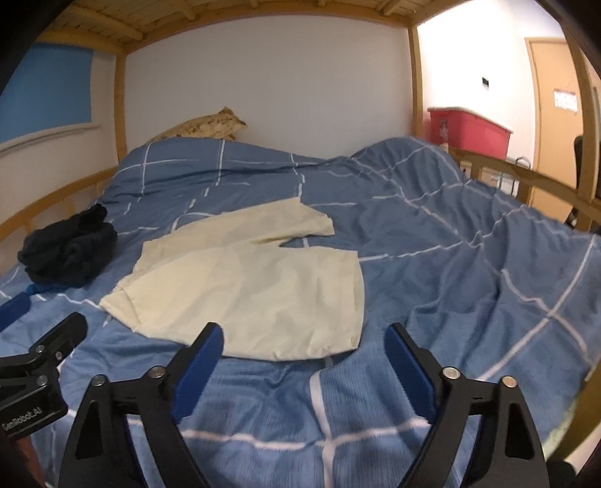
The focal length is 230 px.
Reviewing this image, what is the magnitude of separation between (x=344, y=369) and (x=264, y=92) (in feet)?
4.489

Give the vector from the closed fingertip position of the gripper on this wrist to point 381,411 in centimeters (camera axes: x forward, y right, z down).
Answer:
(1.0, 5.7, 7.8)

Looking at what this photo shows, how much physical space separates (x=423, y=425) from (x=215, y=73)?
5.166ft

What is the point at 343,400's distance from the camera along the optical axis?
154 millimetres

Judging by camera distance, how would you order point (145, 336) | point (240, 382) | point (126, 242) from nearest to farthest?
point (240, 382) → point (145, 336) → point (126, 242)

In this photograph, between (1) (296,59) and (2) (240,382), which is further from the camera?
(1) (296,59)

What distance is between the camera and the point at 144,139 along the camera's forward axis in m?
1.076

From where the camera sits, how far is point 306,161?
1064 millimetres

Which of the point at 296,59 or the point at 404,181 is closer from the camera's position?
the point at 404,181

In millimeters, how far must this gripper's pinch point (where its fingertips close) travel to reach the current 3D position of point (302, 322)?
118

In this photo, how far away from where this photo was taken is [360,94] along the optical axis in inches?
42.29

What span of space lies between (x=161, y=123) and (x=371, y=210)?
1.355 metres

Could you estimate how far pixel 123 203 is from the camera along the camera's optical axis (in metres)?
0.702

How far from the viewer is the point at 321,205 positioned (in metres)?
0.612

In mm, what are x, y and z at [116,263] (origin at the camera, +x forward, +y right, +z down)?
(377, -402, 10)

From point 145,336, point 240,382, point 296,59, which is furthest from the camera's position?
point 296,59

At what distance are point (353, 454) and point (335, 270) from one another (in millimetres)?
247

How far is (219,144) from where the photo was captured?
0.865m

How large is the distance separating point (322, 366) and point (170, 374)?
15.2cm

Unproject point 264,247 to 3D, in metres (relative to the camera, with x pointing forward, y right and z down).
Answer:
(0.392, -0.067, -0.019)

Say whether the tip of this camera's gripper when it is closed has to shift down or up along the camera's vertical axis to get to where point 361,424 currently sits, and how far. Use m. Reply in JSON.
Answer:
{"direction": "down", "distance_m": 0.083}

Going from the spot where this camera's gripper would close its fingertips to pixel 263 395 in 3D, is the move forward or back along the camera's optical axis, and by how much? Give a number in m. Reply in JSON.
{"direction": "forward", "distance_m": 0.050}

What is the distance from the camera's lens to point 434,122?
42.65 inches

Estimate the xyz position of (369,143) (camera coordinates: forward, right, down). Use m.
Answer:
(1.210, 0.388, -0.681)

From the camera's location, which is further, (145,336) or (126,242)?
(126,242)

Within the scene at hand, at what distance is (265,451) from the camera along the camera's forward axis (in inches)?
4.88

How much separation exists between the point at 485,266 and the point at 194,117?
4.835 ft
